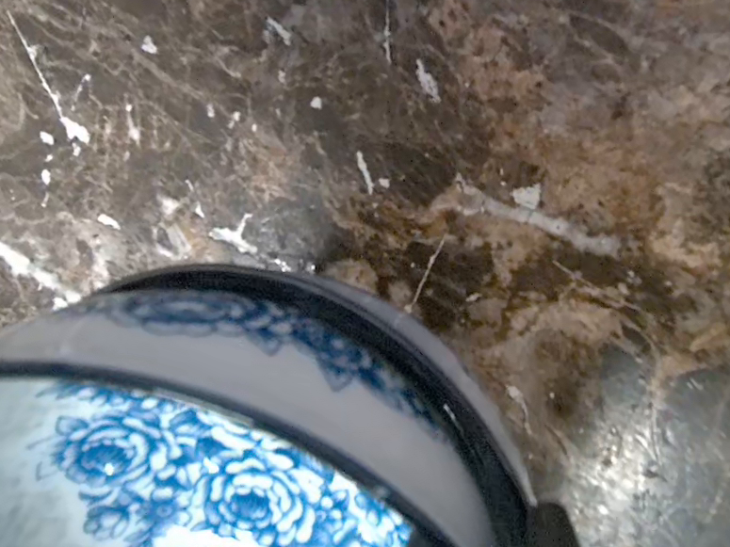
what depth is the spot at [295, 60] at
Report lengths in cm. 16.3
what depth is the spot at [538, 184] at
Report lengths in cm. 14.3
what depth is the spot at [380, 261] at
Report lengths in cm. 16.5
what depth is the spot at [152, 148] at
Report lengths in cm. 18.7
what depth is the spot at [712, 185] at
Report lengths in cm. 12.6
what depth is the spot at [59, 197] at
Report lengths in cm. 20.4
